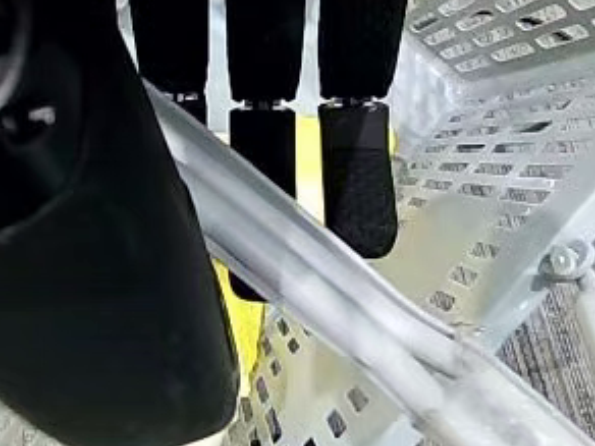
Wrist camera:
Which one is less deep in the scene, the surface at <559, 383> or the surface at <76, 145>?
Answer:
It looks like the surface at <76, 145> is nearer.
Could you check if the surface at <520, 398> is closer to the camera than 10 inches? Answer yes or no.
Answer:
Yes
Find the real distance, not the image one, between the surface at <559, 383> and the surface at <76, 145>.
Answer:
They're about 23.9 inches apart.
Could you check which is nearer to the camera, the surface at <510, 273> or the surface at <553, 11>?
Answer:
The surface at <510, 273>, by the look of it.
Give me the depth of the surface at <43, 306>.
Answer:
It's 2.6 inches away.
